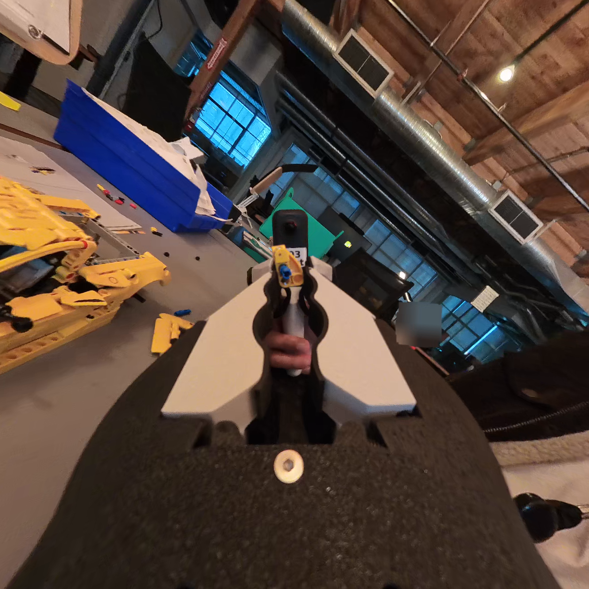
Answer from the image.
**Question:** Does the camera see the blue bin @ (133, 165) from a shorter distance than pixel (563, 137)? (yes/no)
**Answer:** yes

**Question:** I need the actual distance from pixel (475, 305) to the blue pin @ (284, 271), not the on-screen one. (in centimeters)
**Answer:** 414.4 cm

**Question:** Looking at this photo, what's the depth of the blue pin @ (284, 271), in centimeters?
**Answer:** 13.3 cm

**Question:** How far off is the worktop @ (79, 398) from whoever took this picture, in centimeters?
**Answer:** 15.2 cm

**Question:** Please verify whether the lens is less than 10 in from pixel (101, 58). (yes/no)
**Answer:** no

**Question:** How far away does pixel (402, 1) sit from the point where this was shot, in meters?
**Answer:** 2.720 m

